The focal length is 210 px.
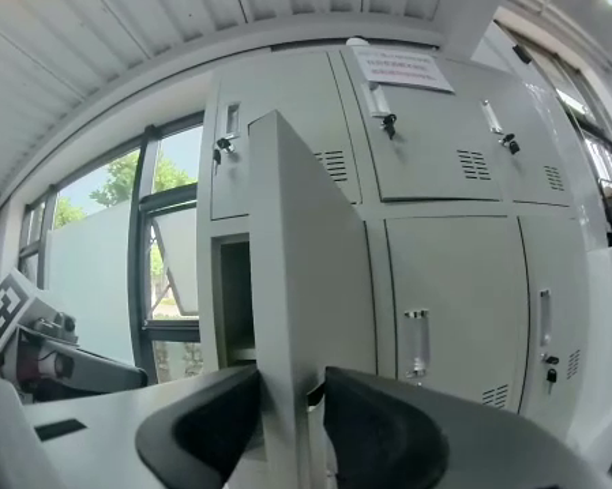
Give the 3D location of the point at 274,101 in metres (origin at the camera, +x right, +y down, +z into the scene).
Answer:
(-0.061, -0.298, 0.387)

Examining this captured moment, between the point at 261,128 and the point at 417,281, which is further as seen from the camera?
the point at 417,281

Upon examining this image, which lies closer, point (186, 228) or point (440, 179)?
point (440, 179)

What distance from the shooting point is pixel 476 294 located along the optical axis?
28.8 centimetres

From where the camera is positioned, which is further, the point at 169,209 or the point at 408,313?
the point at 169,209

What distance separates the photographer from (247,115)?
0.386 meters

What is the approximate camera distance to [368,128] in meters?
0.353

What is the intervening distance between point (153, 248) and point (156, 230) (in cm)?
12.8

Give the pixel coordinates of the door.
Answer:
(301, 322)

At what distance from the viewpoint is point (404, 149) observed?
1.122ft

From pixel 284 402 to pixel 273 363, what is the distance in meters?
0.021

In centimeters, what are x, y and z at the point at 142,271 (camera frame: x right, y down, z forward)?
(-106.1, 15.2, 110.8)

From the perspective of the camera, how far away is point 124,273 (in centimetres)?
118.2

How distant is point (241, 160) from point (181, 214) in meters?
1.145

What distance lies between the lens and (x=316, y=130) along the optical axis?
0.365 metres

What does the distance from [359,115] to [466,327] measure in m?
0.424

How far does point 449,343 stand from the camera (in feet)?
0.905

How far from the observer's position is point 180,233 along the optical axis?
1.250m
